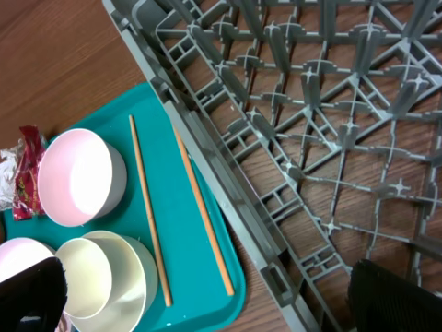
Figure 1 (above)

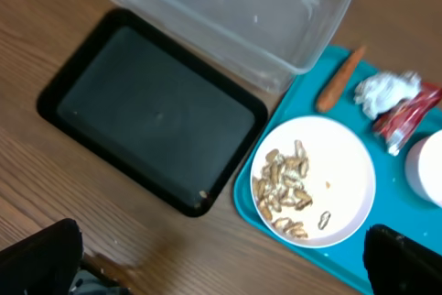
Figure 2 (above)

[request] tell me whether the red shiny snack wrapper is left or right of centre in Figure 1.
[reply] left
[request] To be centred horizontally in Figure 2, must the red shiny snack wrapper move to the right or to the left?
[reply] left
